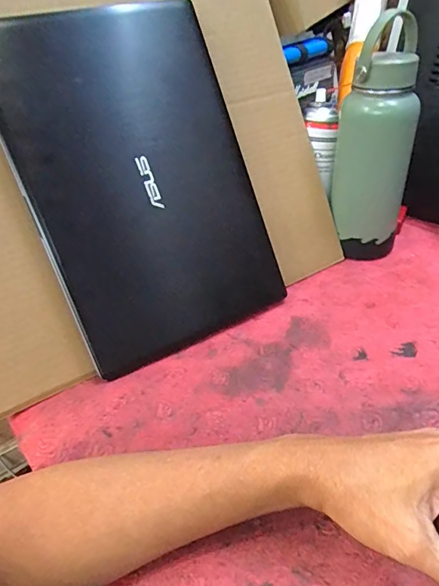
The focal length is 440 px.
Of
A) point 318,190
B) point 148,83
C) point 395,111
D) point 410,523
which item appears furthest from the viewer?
point 318,190

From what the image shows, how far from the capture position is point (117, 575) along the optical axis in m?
0.276

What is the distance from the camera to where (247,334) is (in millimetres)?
477

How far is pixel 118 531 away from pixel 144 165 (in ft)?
1.057

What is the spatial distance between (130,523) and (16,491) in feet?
0.258

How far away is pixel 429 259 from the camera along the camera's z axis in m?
0.578

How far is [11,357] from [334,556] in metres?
0.317

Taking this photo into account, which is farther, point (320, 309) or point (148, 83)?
point (320, 309)

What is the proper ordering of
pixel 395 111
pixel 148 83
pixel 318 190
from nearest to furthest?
pixel 148 83 < pixel 395 111 < pixel 318 190

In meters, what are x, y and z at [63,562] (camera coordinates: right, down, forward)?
(-0.095, 0.164, 0.265)

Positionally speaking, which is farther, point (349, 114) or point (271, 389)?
point (349, 114)

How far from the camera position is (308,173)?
56.0 cm

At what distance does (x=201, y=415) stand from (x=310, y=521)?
0.127 m

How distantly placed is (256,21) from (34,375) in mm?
463

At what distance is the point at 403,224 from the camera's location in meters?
0.651

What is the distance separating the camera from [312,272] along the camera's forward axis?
56.6 cm

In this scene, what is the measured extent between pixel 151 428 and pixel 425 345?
277 mm

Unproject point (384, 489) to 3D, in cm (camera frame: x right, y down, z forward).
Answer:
(9.3, 11.1, 24.7)

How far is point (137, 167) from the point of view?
17.29 inches

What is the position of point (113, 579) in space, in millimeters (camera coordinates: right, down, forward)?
(-68, 184, 278)

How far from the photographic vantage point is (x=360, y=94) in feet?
1.644

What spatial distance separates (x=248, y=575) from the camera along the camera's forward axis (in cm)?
27.8

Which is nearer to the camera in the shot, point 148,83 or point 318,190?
point 148,83
